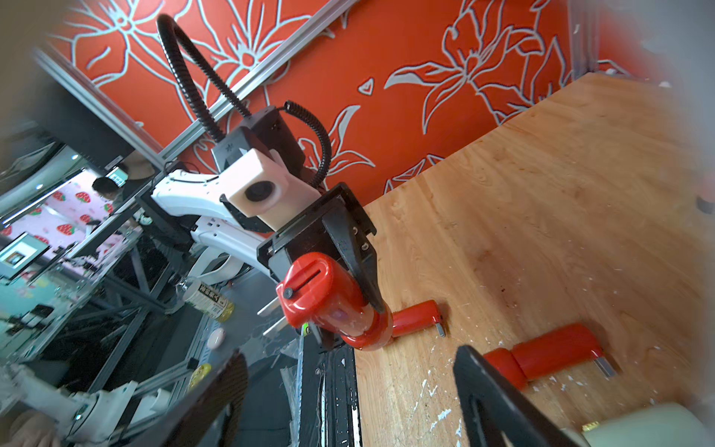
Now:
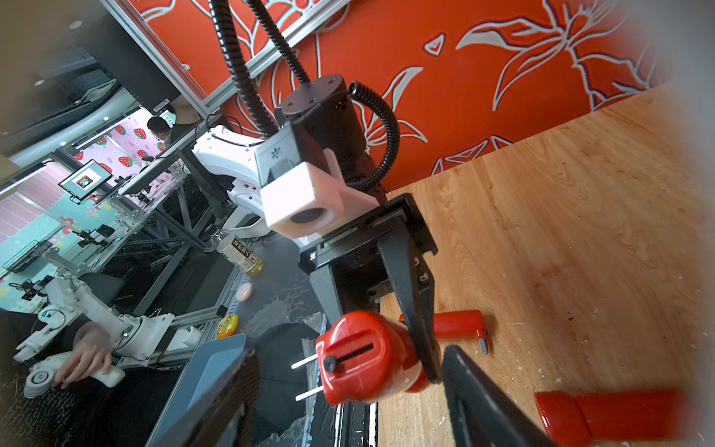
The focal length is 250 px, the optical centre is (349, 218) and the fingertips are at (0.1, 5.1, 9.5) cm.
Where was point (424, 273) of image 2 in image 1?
[365, 243]
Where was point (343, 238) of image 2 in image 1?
[295, 225]
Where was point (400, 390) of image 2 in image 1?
[353, 330]
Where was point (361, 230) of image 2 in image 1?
[308, 215]
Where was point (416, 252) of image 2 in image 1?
[355, 225]
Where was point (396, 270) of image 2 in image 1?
[339, 238]
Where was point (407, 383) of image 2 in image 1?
[361, 325]
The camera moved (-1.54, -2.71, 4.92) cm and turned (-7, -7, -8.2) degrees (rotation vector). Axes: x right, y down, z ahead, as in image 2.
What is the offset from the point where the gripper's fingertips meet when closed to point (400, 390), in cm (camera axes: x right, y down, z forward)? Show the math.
Match in image 1: (353, 330)
Lens distortion: small
Corrected for the turn = (353, 330) rotated by (7, 7, 8.2) degrees = (369, 297)
Parallax in y = 297 - 390 = -93 px
Pixels from centre = 297 - 218 = 79 px
Depth = (focal length * move down - pixels from centre * move ahead) / parallax = (250 * (-2.71) - 79 * 4.92) / (-93) = (-677.5 - 388.68) / (-93) = -1066.18 / (-93) = 11.5 cm
Right of the camera ≈ 2.3 cm
Down from the camera ≈ 7.4 cm
Offset = (right, down, depth) - fingertips = (2.3, 7.4, 11.5) - (0.1, 5.1, 9.5) = (2.2, 2.3, 2.0) cm
Would closing now pinch that exact spot? no
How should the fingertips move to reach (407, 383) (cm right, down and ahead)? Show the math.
Match in image 1: (361, 325)
Lens distortion: small
Corrected for the turn = (361, 325) rotated by (7, 7, 8.2) degrees = (378, 294)
Parallax in y = 294 - 383 = -89 px
Pixels from centre = 294 - 218 = 76 px
Depth = (focal length * move down - pixels from centre * move ahead) / parallax = (250 * (-2.71) - 76 * 4.92) / (-89) = (-677.5 - 373.92) / (-89) = -1051.42 / (-89) = 11.8 cm
Right of the camera ≈ 2.7 cm
Down from the camera ≈ 7.3 cm
Offset = (right, down, depth) - fingertips = (2.7, 7.3, 11.8) - (0.1, 5.1, 9.5) = (2.6, 2.2, 2.3) cm
Would closing now pinch that exact spot? no
